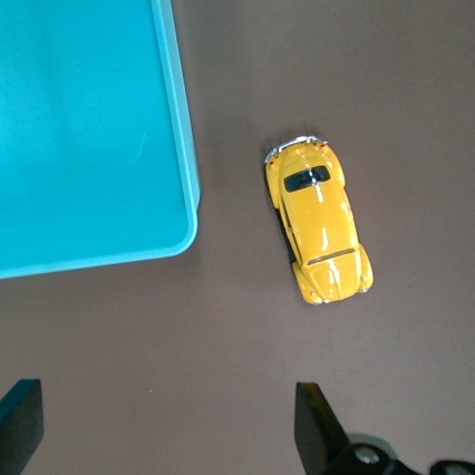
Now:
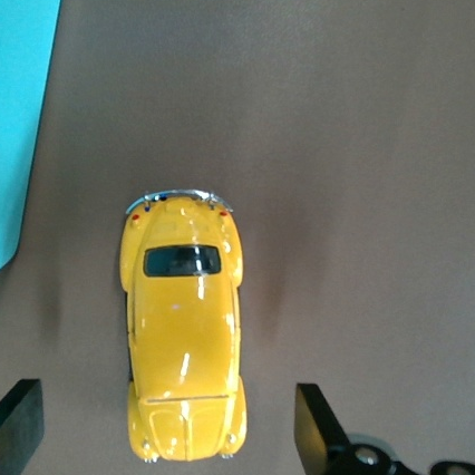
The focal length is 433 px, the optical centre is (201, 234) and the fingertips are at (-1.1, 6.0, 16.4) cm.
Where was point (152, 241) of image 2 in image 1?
[285, 173]
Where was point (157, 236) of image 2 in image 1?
[287, 170]
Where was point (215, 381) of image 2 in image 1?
[344, 243]
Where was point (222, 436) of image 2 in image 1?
[357, 277]
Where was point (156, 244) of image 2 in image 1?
[288, 174]
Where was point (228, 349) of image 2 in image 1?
[346, 223]
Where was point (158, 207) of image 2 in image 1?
[283, 154]
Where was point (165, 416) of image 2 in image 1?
[320, 272]
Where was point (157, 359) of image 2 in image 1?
[307, 236]
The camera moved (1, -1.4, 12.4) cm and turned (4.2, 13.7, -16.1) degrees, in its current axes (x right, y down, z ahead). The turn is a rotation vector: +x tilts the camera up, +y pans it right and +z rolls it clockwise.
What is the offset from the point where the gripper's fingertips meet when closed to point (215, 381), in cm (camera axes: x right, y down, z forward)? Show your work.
Same point in image 1: (344, 243)
Lens distortion: small
Without the rotation = (344, 243) rotated by (-4.2, -13.7, 16.1) degrees = (225, 297)
Parallax in y = 297 - 381 = -84 px
Pixels from centre = 297 - 234 = 63 px
Depth = (focal length * move down - pixels from centre * move ahead) / parallax = (433 * (-1.4) - 63 * 12.4) / (-84) = (-606.2 - 781.2) / (-84) = -1387.4 / (-84) = 16.5 cm
Right of the camera = (x - centre x) * depth / focal length = (215 - 201) * 16.5 / 433 = 0.5 cm
Down from the camera = (y - centre y) * depth / focal length = (381 - 234) * 16.5 / 433 = 5.6 cm
From the fingertips = (right, down, depth) - fingertips = (0.5, 5.6, 16.5) - (-1.1, 6.0, 16.4) = (1.6, -0.4, 0.1) cm
Would closing now pinch that exact spot? yes
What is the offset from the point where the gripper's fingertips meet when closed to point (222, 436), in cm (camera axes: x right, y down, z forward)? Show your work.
Same point in image 1: (357, 277)
Lens distortion: small
Without the rotation = (357, 277) rotated by (-4.2, -13.7, 16.1) degrees = (228, 332)
Parallax in y = 332 - 436 = -104 px
Pixels from centre = 332 - 234 = 98 px
Depth = (focal length * move down - pixels from centre * move ahead) / parallax = (433 * (-1.4) - 98 * 12.4) / (-104) = (-606.2 - 1215.2) / (-104) = -1821.4 / (-104) = 17.5 cm
Right of the camera = (x - centre x) * depth / focal length = (222 - 201) * 17.5 / 433 = 0.8 cm
Down from the camera = (y - centre y) * depth / focal length = (436 - 234) * 17.5 / 433 = 8.2 cm
From the fingertips = (right, down, depth) - fingertips = (0.8, 8.2, 17.5) - (-1.1, 6.0, 16.4) = (1.9, 2.2, 1.1) cm
Would closing now pinch that exact spot? no
